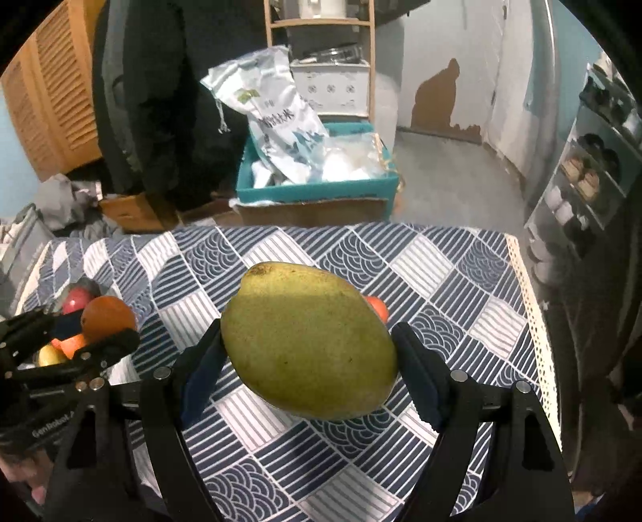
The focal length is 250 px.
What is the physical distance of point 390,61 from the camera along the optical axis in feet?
2.34

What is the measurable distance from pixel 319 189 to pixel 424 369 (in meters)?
0.45

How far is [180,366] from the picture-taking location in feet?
0.25

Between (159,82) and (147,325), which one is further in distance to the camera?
(159,82)

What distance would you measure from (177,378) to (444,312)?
319 millimetres

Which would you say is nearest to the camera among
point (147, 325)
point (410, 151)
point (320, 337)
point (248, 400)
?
point (320, 337)

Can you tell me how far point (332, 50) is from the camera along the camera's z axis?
571 millimetres

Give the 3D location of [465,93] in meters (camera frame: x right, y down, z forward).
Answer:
(0.991, -1.059, 1.082)

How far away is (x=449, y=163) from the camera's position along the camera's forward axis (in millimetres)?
1175

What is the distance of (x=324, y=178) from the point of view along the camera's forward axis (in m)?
0.51

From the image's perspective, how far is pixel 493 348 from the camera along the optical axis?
0.806ft

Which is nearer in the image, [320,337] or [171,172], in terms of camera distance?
[320,337]

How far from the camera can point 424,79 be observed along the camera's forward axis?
1.08m

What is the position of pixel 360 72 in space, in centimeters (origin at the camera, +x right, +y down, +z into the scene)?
(13.7, -50.9, 52.2)

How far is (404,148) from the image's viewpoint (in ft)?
4.17

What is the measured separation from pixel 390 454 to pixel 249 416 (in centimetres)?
16.2

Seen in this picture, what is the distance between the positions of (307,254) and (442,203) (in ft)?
2.96
